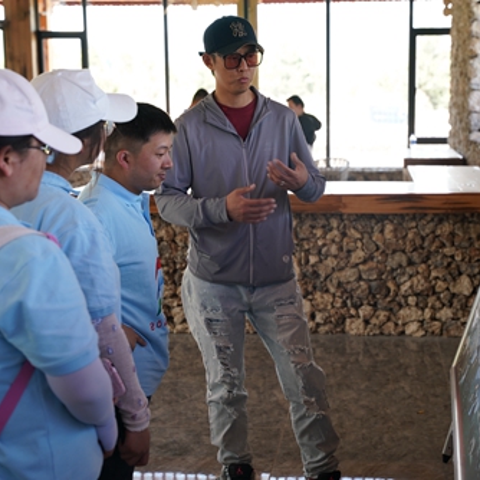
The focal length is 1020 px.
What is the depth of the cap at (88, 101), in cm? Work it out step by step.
Edges: (43, 102), (136, 102)
Actual size ≈ 21.1 cm
Size in the image = 136 - 43 = 93 px
Distance = focal length · actual size / size in the image = 1020 · 21.1 / 93 = 231.4 cm
